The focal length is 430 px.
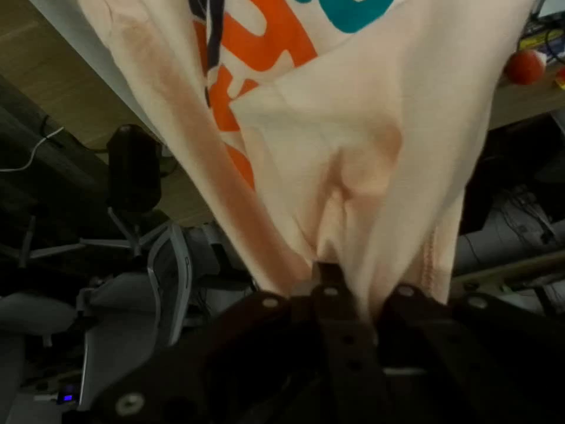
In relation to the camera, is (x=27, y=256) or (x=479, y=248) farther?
(x=479, y=248)

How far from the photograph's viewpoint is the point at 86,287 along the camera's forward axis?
7.889ft

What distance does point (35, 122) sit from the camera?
72.19 inches

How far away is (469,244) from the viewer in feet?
9.799

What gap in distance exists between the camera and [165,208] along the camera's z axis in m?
1.273

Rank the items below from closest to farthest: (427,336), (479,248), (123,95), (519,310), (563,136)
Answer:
(427,336) → (519,310) → (123,95) → (563,136) → (479,248)

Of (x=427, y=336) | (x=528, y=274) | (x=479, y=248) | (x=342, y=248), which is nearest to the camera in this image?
(x=427, y=336)

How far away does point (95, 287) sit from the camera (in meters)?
2.390

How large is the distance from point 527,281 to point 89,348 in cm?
247.6

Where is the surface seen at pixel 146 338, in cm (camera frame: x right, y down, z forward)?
(-75.5, 70.3, 237.0)

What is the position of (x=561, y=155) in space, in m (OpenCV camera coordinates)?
(1.280, -0.261, 2.038)

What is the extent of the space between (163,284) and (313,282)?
206.0 centimetres

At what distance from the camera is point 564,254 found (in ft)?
7.832

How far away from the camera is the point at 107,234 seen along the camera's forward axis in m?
2.717

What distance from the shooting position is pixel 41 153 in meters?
2.002

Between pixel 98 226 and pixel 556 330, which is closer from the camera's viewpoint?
pixel 556 330

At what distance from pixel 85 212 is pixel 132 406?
2.644 metres

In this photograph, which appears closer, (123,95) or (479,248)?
(123,95)

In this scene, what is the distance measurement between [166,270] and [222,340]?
2040 mm

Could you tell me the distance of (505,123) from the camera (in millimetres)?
1229

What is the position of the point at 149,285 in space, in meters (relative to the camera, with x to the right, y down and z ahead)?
(-0.711, 0.393, 2.284)

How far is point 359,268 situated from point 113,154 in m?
0.916

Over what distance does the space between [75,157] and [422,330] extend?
7.370ft
